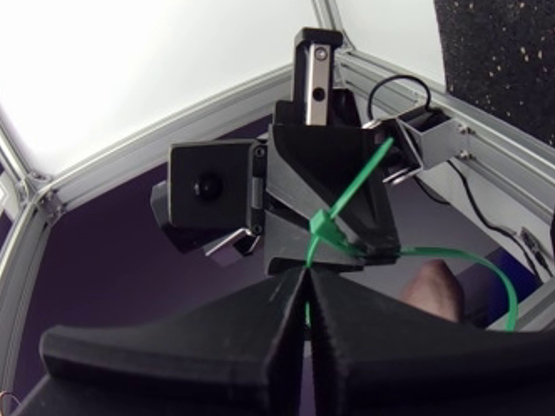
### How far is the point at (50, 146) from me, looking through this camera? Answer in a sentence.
From where the picture was taken, the point at (50, 146) is about 72.0 centimeters away.

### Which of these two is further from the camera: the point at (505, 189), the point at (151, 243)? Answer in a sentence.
Comparing the point at (505, 189) with the point at (151, 243), the object at greater depth is the point at (151, 243).

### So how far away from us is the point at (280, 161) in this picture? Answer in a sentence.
The photo places the point at (280, 161) at a depth of 15.4 centimeters.

